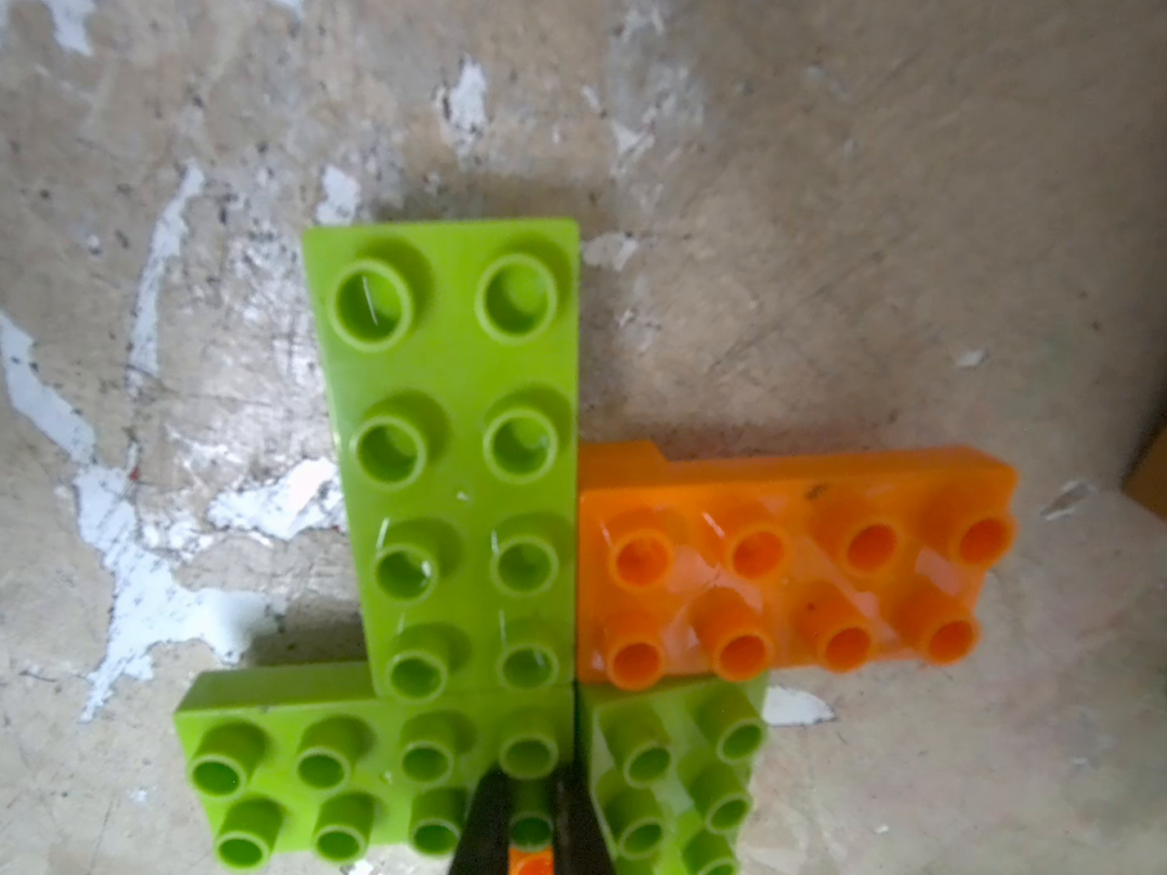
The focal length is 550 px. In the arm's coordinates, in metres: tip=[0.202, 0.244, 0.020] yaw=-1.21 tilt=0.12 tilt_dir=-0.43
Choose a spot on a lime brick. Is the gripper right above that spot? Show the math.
Lime brick: pixel (325, 768)
Spot straight below the gripper: (516, 710)
Gap right in the image ~ -0.032 m
Gap up in the image ~ 0.009 m, after correcting for the viewing angle (in raw pixels, the point is below the landing spot)
Image right, in the arm's axes = (cos(yaw), sin(yaw)) = (cos(-1.21), sin(-1.21)) = (0.353, -0.936)
Image up, in the arm's axes = (-sin(yaw), cos(yaw)) = (0.936, 0.353)
Move = gap right * image right + gap up * image up = -0.032 * (0.353, -0.936) + 0.009 * (0.936, 0.353) = (-0.003, 0.033) m
Goal = tip + move = (0.202, 0.244) + (-0.003, 0.033) = (0.199, 0.277) m
Distance to move = sqrt((-0.003)**2 + 0.033**2) = 0.033 m
Lined up (within 0.02 m)? 0.033 >= 0.02, so no
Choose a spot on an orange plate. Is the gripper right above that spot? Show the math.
Orange plate: pixel (751, 567)
Spot straight below the gripper: (516, 710)
Gap right in the image ~ 0.032 m
Gap up in the image ~ 0.043 m
Image right, in the arm's axes = (cos(yaw), sin(yaw)) = (cos(-1.21), sin(-1.21)) = (0.353, -0.936)
Image up, in the arm's axes = (-sin(yaw), cos(yaw)) = (0.936, 0.353)
Move = gap right * image right + gap up * image up = 0.032 * (0.353, -0.936) + 0.043 * (0.936, 0.353) = (0.052, -0.015) m
Goal = tip + move = (0.202, 0.244) + (0.052, -0.015) = (0.254, 0.229) m
Distance to move = sqrt(0.052**2 + (-0.015)**2) = 0.054 m
Lined up (within 0.02 m)? 0.054 >= 0.02, so no
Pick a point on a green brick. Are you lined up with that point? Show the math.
Green brick: pixel (446, 304)
Spot straight below the gripper: (516, 710)
Gap right in the image ~ -0.009 m
Gap up in the image ~ 0.077 m
Image right, in the arm's axes = (cos(yaw), sin(yaw)) = (cos(-1.21), sin(-1.21)) = (0.353, -0.936)
Image up, in the arm's axes = (-sin(yaw), cos(yaw)) = (0.936, 0.353)
Move = gap right * image right + gap up * image up = -0.009 * (0.353, -0.936) + 0.077 * (0.936, 0.353) = (0.069, 0.036) m
Goal = tip + move = (0.202, 0.244) + (0.069, 0.036) = (0.271, 0.280) m
Distance to move = sqrt(0.069**2 + 0.036**2) = 0.078 m
Lined up (within 0.02 m)? 0.078 >= 0.02, so no
